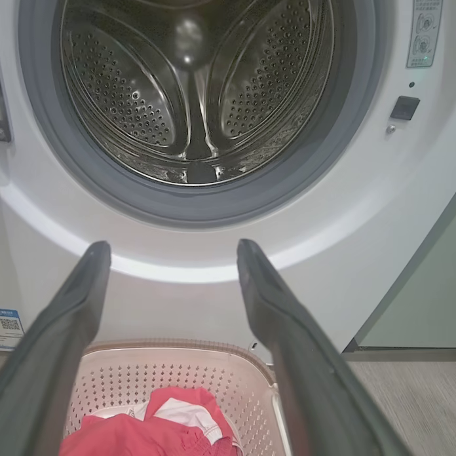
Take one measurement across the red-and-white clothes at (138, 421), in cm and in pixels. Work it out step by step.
Actual span ≈ 20.9 cm
Edge pixels: (81, 421), (228, 421)
Span in the image = 228 - 81 = 147 px
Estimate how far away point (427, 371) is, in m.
0.647
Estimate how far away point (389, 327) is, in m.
0.538
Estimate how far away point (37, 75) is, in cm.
29.7
